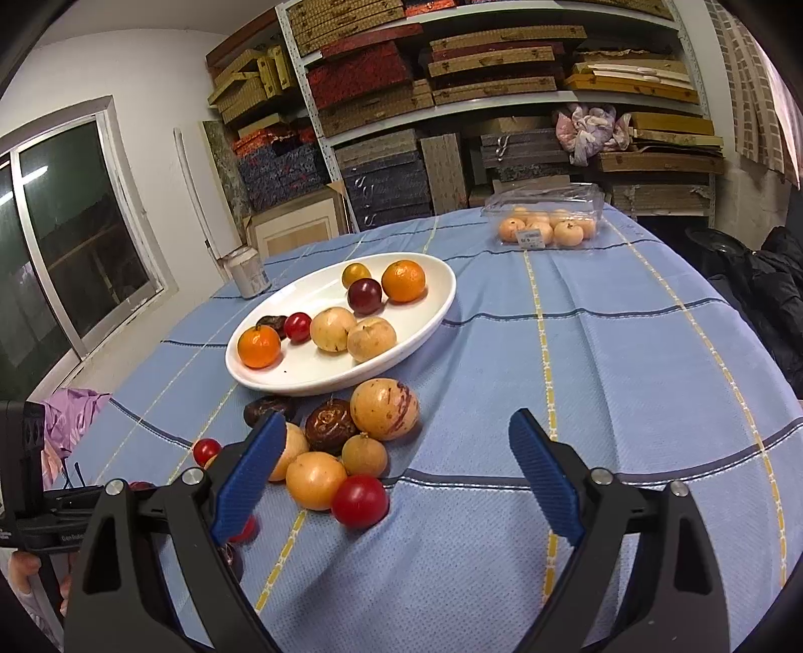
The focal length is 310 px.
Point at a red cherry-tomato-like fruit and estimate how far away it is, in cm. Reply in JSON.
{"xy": [361, 502], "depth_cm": 14.4}
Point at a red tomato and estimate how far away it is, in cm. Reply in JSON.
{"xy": [207, 447], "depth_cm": 20.9}
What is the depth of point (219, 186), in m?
1.399
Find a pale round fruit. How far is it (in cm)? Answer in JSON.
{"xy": [316, 474], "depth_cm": 16.3}
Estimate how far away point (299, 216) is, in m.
1.423
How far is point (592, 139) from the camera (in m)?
0.850
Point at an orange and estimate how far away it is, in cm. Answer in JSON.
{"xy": [402, 280], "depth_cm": 32.5}
